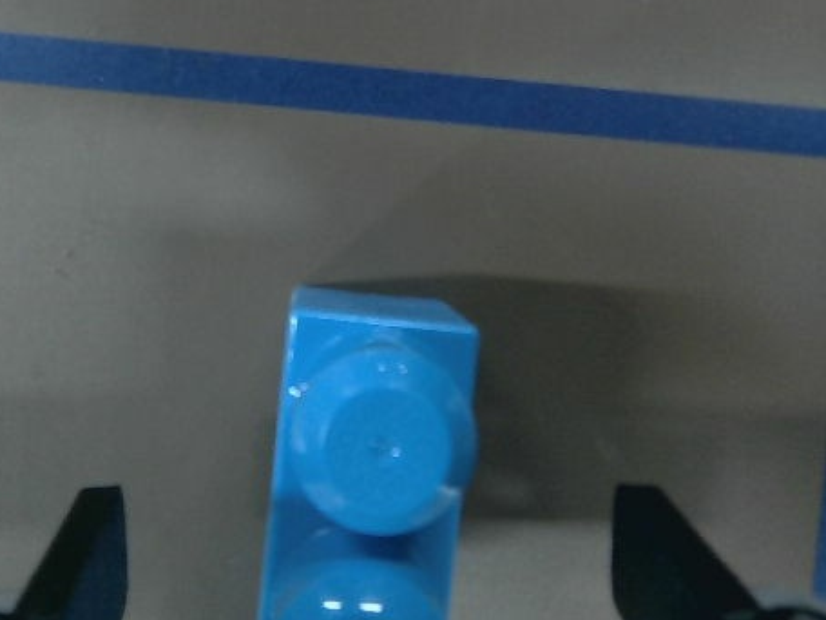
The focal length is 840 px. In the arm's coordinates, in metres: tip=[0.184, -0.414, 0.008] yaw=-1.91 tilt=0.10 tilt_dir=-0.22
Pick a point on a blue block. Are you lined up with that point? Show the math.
Blue block: at (375, 425)
Spot straight below the gripper: (375, 506)
Error right in the picture: about -0.003 m
Error up in the picture: about 0.030 m
Picture right, in the arm's axes = (cos(yaw), sin(yaw)) = (cos(-1.91), sin(-1.91)) = (-0.333, -0.943)
Picture up, in the arm's axes = (-sin(yaw), cos(yaw)) = (0.943, -0.333)
Move = error right * picture right + error up * picture up = -0.003 * (-0.333, -0.943) + 0.030 * (0.943, -0.333) = (0.029, -0.007) m
Target = tip + move = (0.184, -0.414) + (0.029, -0.007) = (0.213, -0.421) m
Distance to move = sqrt(0.029^2 + (-0.007)^2) = 0.030 m
Lined up (within 0.02 m)? 0.030 >= 0.02, so no
